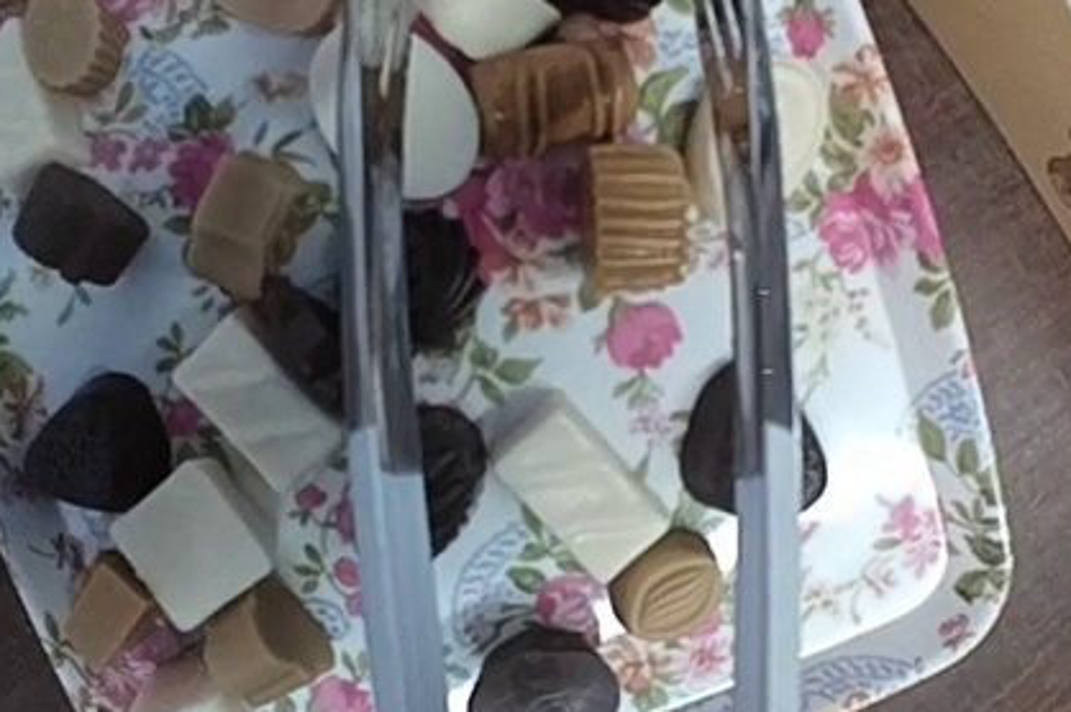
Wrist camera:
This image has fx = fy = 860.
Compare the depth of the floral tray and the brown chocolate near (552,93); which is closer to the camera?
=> The brown chocolate.
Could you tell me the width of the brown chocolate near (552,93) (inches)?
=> ~0.7 inches.
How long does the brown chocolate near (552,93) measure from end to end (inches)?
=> ~1.2 inches.
